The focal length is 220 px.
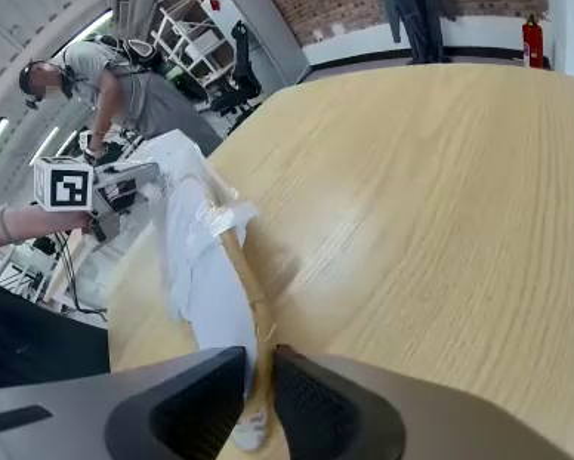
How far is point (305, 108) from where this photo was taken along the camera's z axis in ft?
1.178

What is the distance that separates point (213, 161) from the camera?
16.90 inches

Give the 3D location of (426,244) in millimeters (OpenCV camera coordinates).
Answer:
(91, 9, 136)

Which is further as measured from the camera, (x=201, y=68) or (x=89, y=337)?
(x=201, y=68)

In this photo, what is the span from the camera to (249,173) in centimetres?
31.2

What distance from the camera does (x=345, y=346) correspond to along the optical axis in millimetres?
123

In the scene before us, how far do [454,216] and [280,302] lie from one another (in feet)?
0.450

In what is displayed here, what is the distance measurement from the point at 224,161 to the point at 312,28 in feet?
9.674

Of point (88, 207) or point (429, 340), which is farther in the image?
point (88, 207)

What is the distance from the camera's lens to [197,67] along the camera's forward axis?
9.811 ft

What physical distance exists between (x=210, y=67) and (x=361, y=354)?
4.185 m

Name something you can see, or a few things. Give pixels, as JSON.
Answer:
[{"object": "slipper", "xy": [207, 286]}]

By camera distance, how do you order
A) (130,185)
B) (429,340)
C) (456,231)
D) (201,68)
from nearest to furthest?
(429,340) < (456,231) < (130,185) < (201,68)

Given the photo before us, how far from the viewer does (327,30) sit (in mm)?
2110

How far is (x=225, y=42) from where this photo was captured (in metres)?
2.991

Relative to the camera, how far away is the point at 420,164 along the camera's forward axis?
17.5cm

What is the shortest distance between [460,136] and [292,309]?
206 mm

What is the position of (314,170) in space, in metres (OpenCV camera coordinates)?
(0.030, -0.064, 0.241)
